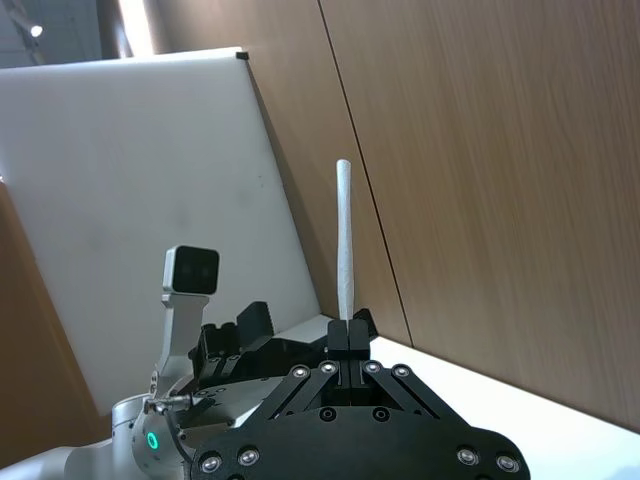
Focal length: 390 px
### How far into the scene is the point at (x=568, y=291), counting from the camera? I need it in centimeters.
41.9

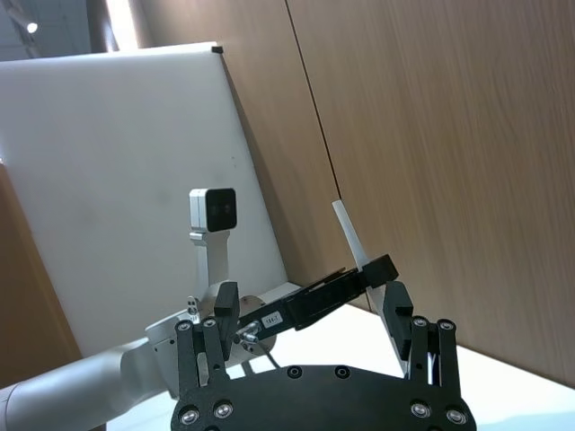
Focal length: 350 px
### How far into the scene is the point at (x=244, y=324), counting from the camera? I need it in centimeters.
30.6

